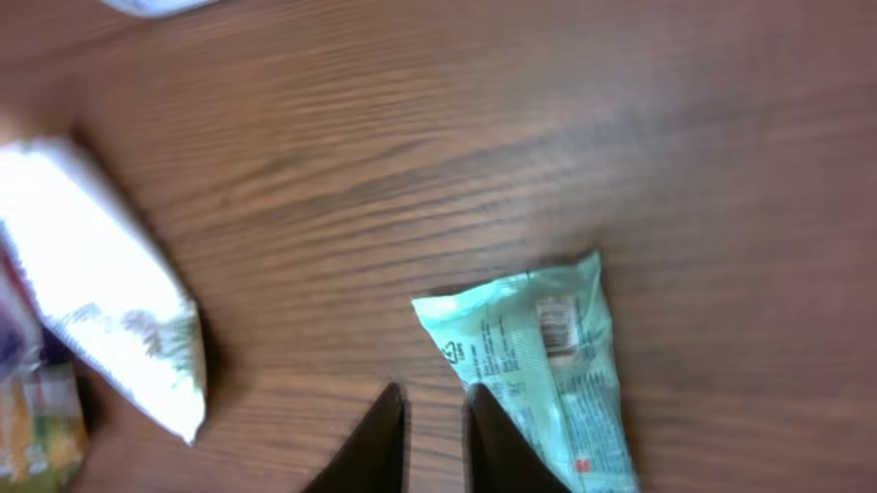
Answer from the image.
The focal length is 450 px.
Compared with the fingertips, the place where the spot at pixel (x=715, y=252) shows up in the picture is higher.
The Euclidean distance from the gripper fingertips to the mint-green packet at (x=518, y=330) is 9.7 cm.
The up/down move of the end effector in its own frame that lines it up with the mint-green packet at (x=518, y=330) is 3.9 cm down.
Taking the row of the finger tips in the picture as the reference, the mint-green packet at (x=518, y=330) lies above it.
